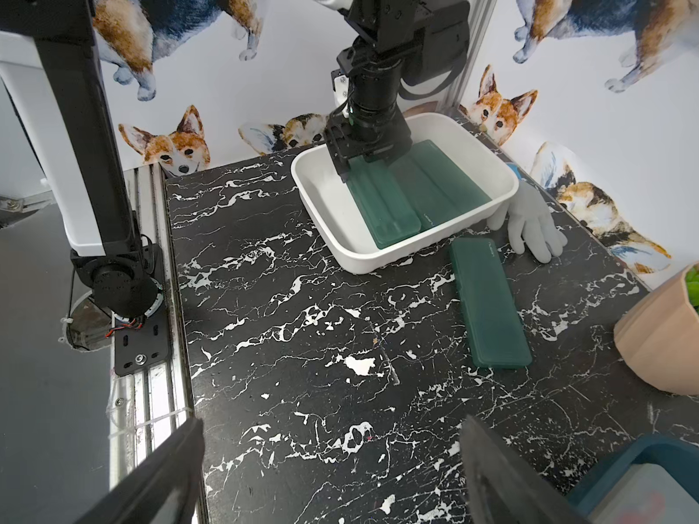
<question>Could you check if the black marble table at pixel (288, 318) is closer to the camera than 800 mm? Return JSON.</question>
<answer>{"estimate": true}</answer>
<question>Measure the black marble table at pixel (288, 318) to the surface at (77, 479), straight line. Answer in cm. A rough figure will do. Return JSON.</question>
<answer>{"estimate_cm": 29}</answer>
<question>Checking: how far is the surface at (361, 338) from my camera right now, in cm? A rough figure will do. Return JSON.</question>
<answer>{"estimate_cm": 43}</answer>
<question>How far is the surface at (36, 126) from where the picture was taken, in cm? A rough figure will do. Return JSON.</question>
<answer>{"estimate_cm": 20}</answer>
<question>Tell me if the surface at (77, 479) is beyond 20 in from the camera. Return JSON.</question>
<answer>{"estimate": false}</answer>
